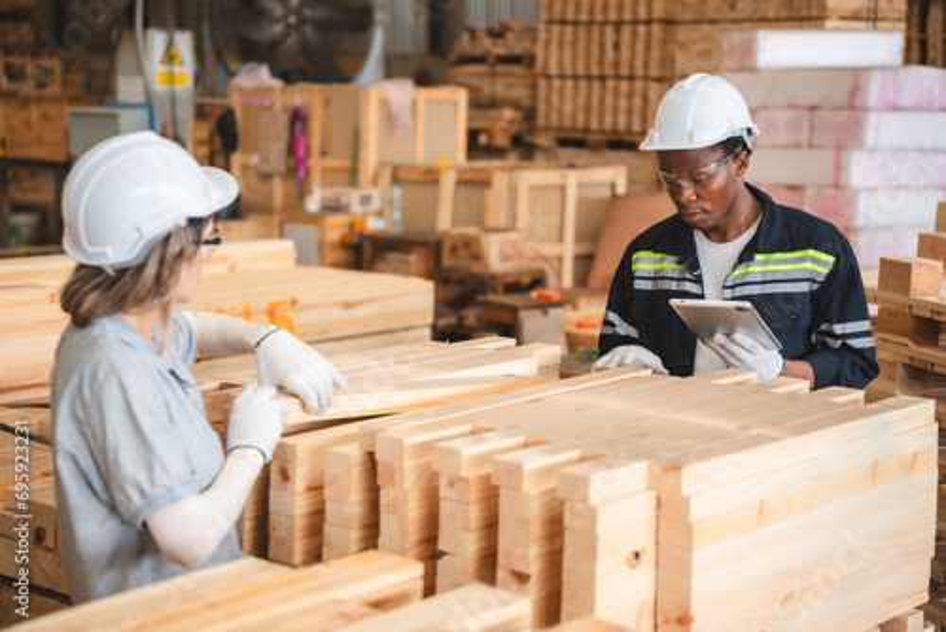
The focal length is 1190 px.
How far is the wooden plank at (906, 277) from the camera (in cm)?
435.9
